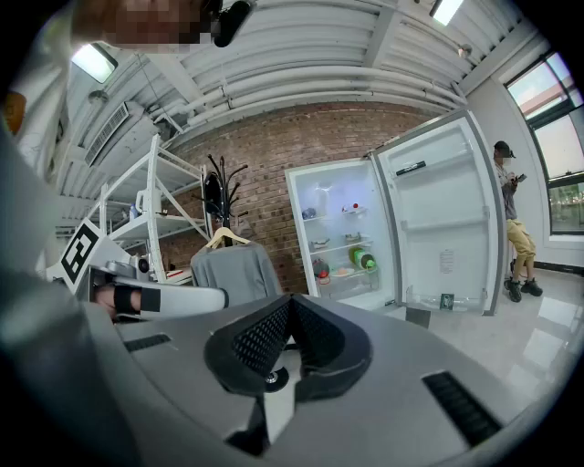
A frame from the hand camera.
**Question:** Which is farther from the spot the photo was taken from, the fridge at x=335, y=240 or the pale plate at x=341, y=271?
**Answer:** The fridge

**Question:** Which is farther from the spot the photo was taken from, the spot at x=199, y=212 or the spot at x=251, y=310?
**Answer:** The spot at x=199, y=212

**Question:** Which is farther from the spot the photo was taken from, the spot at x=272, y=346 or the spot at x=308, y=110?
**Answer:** The spot at x=308, y=110

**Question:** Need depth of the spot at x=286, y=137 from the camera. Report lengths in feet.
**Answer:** 4.0 feet

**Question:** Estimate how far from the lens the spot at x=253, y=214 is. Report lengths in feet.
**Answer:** 4.0 feet

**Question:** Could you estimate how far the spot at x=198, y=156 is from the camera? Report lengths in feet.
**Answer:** 4.1 feet

